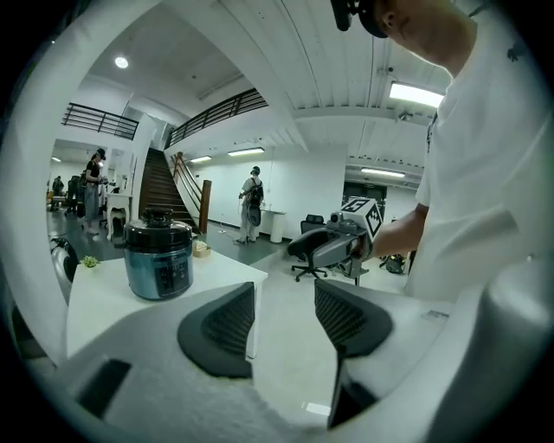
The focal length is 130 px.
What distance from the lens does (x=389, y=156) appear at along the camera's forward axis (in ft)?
8.38

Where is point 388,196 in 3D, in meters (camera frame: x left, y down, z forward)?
(-3.961, -0.828, 3.967)

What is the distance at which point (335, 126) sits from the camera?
2.13 m

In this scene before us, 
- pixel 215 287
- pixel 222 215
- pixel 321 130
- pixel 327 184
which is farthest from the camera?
pixel 222 215

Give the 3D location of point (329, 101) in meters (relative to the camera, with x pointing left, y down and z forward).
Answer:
(-0.761, -1.834, 1.548)

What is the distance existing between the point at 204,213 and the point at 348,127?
3.66 metres

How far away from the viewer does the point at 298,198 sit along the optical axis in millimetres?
3226

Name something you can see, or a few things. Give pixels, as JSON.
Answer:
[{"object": "cooker", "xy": [159, 260]}]

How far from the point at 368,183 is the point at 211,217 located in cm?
591.9

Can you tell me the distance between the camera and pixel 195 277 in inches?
19.70

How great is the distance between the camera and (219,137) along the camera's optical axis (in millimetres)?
2939

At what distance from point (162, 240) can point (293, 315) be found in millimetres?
1505

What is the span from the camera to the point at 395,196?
385.3 cm

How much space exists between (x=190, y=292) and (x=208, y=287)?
0.240 ft

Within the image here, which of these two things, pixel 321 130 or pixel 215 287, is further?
pixel 321 130

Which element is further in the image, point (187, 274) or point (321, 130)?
point (321, 130)

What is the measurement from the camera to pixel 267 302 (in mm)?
1462

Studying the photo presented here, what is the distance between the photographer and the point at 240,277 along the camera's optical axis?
1.938 feet
